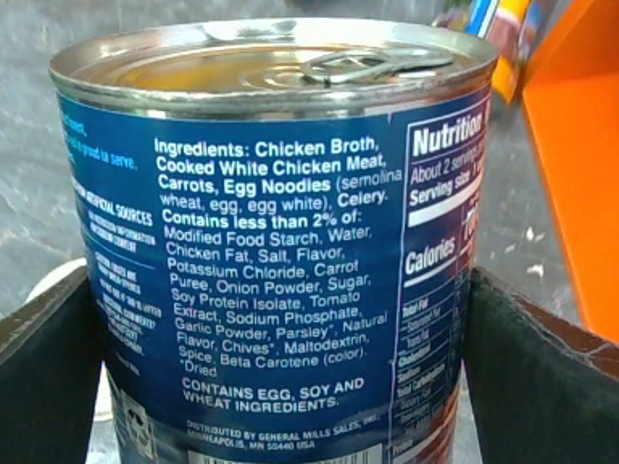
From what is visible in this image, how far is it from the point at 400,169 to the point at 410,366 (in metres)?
0.04

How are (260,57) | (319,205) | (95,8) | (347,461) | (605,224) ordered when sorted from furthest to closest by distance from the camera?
1. (95,8)
2. (605,224)
3. (260,57)
4. (347,461)
5. (319,205)

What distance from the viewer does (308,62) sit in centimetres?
13.4

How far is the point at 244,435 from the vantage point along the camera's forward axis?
0.364 feet

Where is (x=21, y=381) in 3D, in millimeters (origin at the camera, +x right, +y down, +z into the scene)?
(-44, 23, 96)

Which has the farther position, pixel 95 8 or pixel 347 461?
pixel 95 8

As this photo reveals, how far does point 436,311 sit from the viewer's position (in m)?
0.12

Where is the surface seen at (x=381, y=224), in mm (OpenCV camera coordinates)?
(11, -1, 99)

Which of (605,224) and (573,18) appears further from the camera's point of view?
(605,224)

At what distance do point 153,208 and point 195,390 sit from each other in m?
0.03

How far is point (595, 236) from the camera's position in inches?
16.77

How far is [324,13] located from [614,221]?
0.835 feet

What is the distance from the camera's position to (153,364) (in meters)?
0.11

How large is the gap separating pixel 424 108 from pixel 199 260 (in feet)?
0.14

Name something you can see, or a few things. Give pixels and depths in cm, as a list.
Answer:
- blue-labelled tin (276, 295): 10.0 cm

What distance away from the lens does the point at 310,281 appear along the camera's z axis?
0.10m

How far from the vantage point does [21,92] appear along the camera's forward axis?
0.46m

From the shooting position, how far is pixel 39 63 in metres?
0.47
